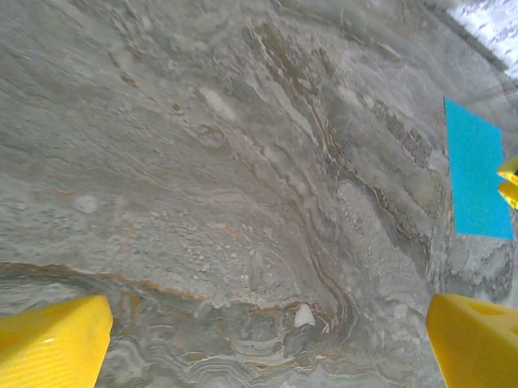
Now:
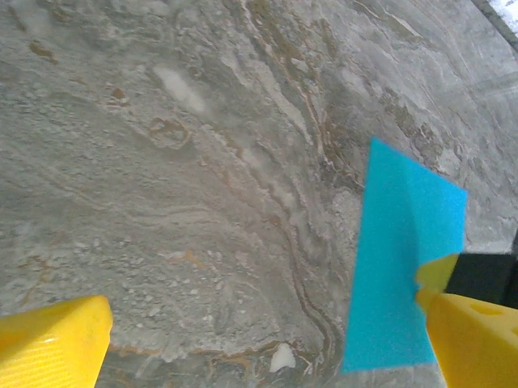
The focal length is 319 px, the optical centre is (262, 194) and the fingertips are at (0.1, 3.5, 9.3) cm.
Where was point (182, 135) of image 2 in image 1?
[220, 137]
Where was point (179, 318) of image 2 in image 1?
[223, 274]
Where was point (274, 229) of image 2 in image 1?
[292, 210]
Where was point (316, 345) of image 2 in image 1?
[331, 309]
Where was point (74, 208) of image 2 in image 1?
[150, 187]
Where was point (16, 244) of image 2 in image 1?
[114, 210]
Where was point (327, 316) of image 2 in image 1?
[339, 285]
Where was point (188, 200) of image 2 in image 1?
[227, 184]
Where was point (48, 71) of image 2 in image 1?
[132, 93]
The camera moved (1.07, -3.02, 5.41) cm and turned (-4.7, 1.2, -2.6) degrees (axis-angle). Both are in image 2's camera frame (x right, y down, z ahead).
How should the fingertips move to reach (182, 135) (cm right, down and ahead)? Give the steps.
Match in image 1: (220, 137)
Lens distortion: small
Corrected for the turn = (220, 137) rotated by (4.7, -1.2, 2.6) degrees = (216, 107)
Disparity in x = 216 - 182 = 34 px
Pixels from centre = 216 - 262 = -46 px
Depth = (focal length × move right - pixels from centre × move ahead) / disparity = (319 × 1.07 - (-46) × 5.41) / 34 = (341.33 - (-248.86)) / 34 = 590.19 / 34 = 17.4 cm
Right of the camera = (x - centre x) × depth / focal length = (182 - 262) × 17.4 / 319 = -4.4 cm
Down from the camera = (y - centre y) × depth / focal length = (135 - 194) × 17.4 / 319 = -3.2 cm
Offset = (right, down, depth) - fingertips = (-4.4, -3.2, 17.4) - (0.1, 3.5, 9.3) = (-4.5, -6.7, 8.1) cm
Between the fingers? no
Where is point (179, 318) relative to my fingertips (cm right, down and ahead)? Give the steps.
Match in image 1: (223, 274)
Lens distortion: small
Corrected for the turn = (223, 274) rotated by (4.7, -1.2, 2.6) degrees = (214, 245)
Disparity in y = 245 - 318 = -73 px
Pixels from centre = 245 - 194 = 51 px
Depth = (focal length × move down - pixels from centre × move ahead) / disparity = (319 × (-3.02) - 51 × 5.41) / (-73) = (-963.38 - 275.91) / (-73) = -1239.29 / (-73) = 17.0 cm
Right of the camera = (x - centre x) × depth / focal length = (179 - 262) × 17.0 / 319 = -4.4 cm
Down from the camera = (y - centre y) × depth / focal length = (318 - 194) × 17.0 / 319 = 6.6 cm
Offset = (right, down, depth) - fingertips = (-4.4, 6.6, 17.0) - (0.1, 3.5, 9.3) = (-4.5, 3.1, 7.7) cm
Between the fingers? no
